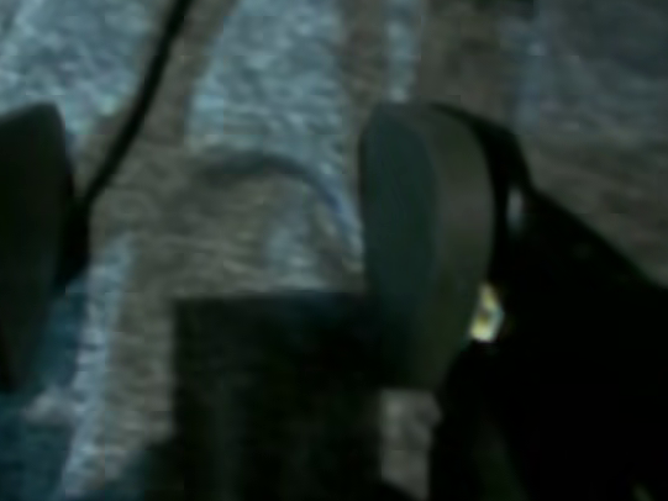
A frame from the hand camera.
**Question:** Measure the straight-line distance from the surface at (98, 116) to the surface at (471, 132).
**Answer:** 6.1 centimetres

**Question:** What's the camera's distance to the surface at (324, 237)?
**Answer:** 11.5 centimetres

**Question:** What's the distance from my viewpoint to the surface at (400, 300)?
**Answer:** 9.4 centimetres

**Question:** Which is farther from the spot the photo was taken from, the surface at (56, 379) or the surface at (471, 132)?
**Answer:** the surface at (56, 379)

